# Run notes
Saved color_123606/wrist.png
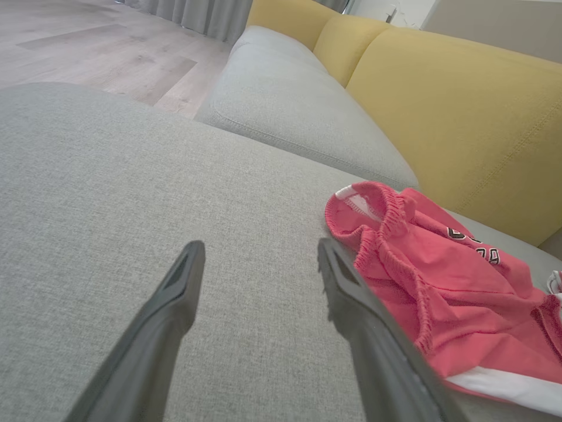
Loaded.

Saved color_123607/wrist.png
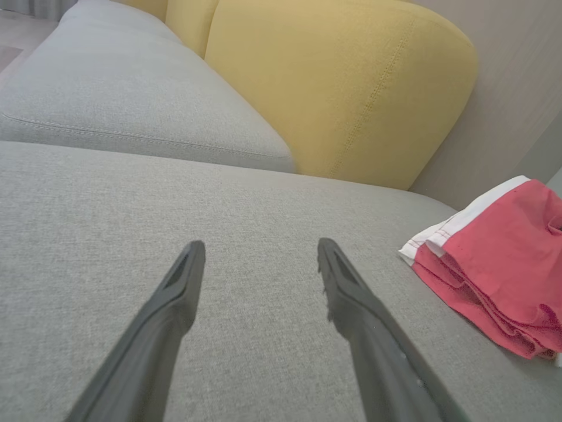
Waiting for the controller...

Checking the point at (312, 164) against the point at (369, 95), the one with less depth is the point at (369, 95).
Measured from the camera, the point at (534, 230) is 0.291 meters away.
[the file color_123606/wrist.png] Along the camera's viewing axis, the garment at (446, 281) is 0.257 meters out.
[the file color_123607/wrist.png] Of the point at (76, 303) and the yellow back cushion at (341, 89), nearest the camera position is the point at (76, 303).
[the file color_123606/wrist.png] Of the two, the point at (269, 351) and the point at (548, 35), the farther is the point at (548, 35).
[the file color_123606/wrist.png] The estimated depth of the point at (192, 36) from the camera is 2.905 meters.
